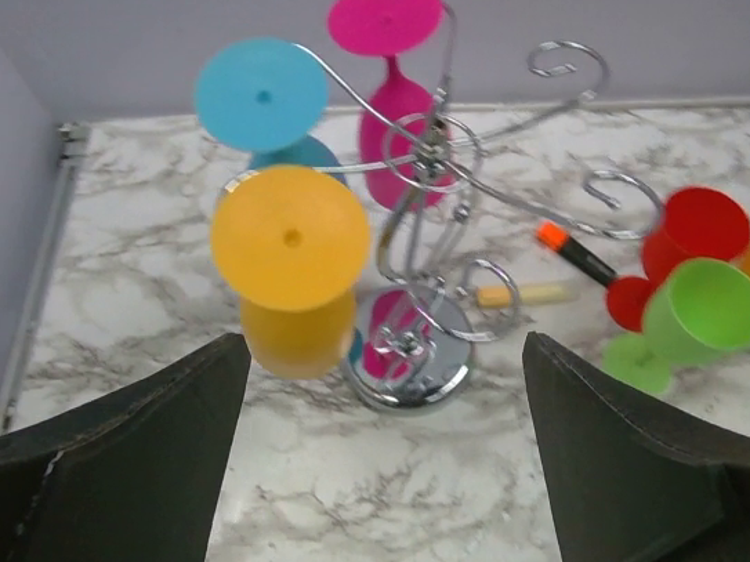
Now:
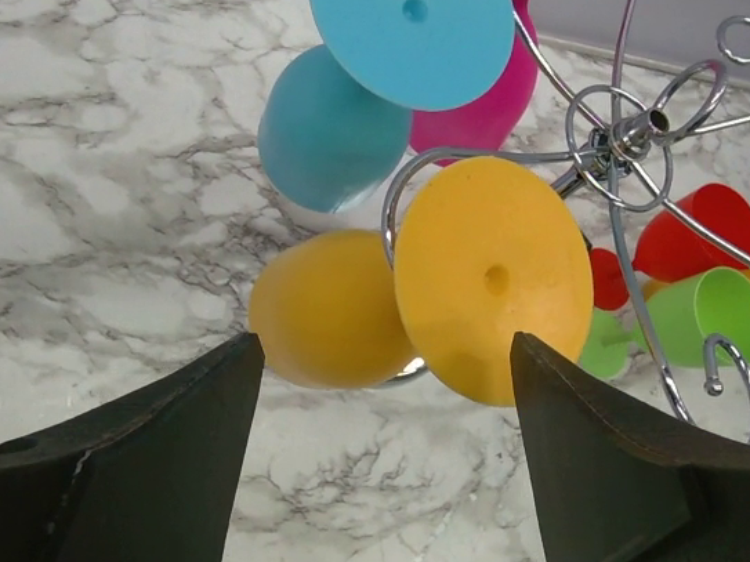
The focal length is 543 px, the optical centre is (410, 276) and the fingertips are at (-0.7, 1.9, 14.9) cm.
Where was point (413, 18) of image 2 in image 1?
[264, 102]
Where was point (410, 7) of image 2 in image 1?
[263, 97]
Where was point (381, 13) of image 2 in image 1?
[243, 105]
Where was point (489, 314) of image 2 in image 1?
[293, 263]
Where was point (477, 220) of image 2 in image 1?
[274, 203]
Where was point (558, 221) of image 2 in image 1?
[330, 190]
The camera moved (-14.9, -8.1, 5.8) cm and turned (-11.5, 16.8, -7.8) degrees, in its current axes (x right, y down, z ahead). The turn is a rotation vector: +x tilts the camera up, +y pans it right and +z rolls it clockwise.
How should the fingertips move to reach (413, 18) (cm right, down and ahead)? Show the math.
Match in image 1: (264, 102)
Lens distortion: small
Without the rotation = (264, 102) rotated by (11.5, -16.8, 7.8) degrees = (87, -100)
Parallax in x = 87 - 413 = -326 px
Pixels from centre = 87 - 410 = -323 px
Depth = (focal length · move right - pixels from centre · move ahead) / parallax = (543 · (-14.9) - (-323) · 5.8) / (-326) = (-8090.7 - (-1873.4)) / (-326) = -6217.3 / (-326) = 19.1 cm
Right of the camera = (x - centre x) · depth / focal length = (413 - 410) · 19.1 / 543 = 0.1 cm
Down from the camera = (y - centre y) · depth / focal length = (18 - 276) · 19.1 / 543 = -9.1 cm
From the fingertips = (right, down, depth) - fingertips = (0.1, -9.1, 19.1) - (-0.7, 1.9, 14.9) = (0.8, -11.0, 4.2) cm
Would the fingertips close on that exact spot? no
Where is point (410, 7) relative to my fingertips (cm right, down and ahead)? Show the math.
Match in image 1: (263, 97)
Lens distortion: small
Without the rotation = (263, 97) rotated by (11.5, -16.8, 7.8) degrees = (86, -107)
Parallax in x = 86 - 410 = -324 px
Pixels from centre = 86 - 410 = -324 px
Depth = (focal length · move right - pixels from centre · move ahead) / parallax = (543 · (-14.9) - (-324) · 5.8) / (-324) = (-8090.7 - (-1879.2)) / (-324) = -6211.5 / (-324) = 19.2 cm
Right of the camera = (x - centre x) · depth / focal length = (410 - 410) · 19.2 / 543 = 0.0 cm
Down from the camera = (y - centre y) · depth / focal length = (7 - 276) · 19.2 / 543 = -9.5 cm
From the fingertips = (right, down, depth) - fingertips = (0.0, -9.5, 19.2) - (-0.7, 1.9, 14.9) = (0.7, -11.4, 4.3) cm
Would the fingertips close on that exact spot? no
